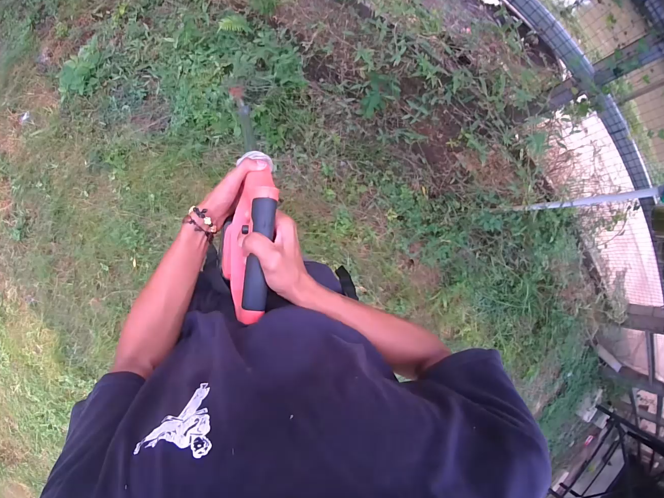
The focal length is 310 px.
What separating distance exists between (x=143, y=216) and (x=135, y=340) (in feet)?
3.38

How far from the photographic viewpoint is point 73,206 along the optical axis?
106.8cm

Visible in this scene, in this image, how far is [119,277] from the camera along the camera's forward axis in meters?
1.15

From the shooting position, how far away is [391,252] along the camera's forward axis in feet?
4.57

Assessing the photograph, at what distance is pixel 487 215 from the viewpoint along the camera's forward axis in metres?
1.19

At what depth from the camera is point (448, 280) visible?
4.730 feet

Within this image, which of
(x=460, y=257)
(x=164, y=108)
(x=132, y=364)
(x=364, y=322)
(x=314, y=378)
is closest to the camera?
(x=314, y=378)

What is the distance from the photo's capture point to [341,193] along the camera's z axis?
135.2 cm

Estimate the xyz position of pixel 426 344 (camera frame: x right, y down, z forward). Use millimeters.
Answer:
(127, 126, 386)

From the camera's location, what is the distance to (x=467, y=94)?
0.91 m

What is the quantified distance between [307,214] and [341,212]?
147 millimetres

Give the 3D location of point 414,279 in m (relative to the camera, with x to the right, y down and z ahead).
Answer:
(0.399, 0.149, 1.454)

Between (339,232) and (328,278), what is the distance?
0.78 meters

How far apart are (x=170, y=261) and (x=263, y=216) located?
0.468ft

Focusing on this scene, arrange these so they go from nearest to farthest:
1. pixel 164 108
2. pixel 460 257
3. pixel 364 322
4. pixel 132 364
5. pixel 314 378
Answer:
pixel 314 378, pixel 132 364, pixel 364 322, pixel 164 108, pixel 460 257

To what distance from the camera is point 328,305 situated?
376 millimetres

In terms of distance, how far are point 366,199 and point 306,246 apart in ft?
1.11

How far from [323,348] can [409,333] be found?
5.95 inches

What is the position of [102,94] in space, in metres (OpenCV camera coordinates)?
(-1.047, -0.720, 1.018)

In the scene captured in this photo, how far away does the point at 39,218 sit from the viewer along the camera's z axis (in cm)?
103.1

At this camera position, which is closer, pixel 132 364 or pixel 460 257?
pixel 132 364

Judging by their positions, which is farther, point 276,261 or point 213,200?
point 213,200
